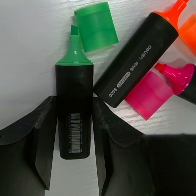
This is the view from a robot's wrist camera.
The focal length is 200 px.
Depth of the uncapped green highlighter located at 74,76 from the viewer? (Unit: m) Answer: Around 0.133 m.
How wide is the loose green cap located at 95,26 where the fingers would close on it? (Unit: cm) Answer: Somewhere near 2.5 cm.
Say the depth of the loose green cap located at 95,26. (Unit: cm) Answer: Somewhere near 13.4 cm.
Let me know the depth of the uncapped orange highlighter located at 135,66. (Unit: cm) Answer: Depth: 14.0 cm.
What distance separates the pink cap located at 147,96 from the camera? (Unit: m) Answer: Estimated at 0.146 m.
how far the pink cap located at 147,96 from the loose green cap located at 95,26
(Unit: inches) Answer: Approximately 2.5 in.
